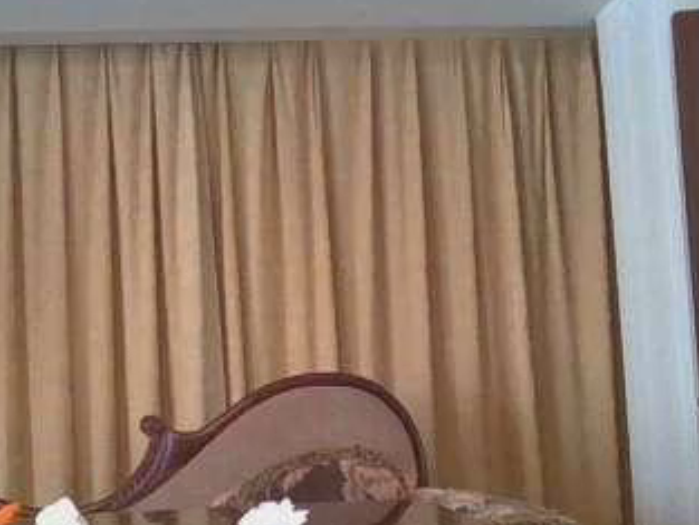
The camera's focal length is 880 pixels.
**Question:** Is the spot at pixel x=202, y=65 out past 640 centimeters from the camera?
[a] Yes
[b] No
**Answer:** b

